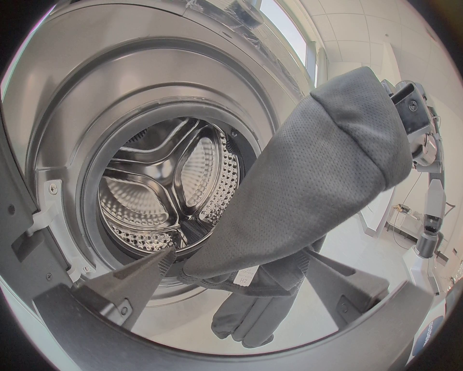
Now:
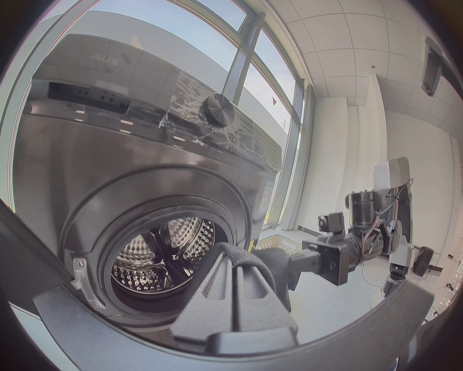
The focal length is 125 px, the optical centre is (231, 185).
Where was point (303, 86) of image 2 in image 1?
[315, 49]
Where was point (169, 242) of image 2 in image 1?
[183, 201]
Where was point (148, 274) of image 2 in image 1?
[162, 238]
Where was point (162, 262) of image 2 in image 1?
[177, 224]
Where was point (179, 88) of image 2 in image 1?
out of view
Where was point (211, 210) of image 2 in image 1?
[242, 120]
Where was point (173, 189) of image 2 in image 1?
[196, 77]
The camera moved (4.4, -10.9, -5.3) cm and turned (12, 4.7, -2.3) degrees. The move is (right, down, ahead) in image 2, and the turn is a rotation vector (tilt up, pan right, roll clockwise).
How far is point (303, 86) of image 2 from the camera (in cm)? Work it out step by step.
In image 1: (315, 49)
Lens distortion: too large to triangulate
Depth ~ 195.6 cm
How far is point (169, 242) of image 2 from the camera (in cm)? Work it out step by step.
In image 1: (183, 201)
Lens distortion: too large to triangulate
Depth ~ 49.7 cm
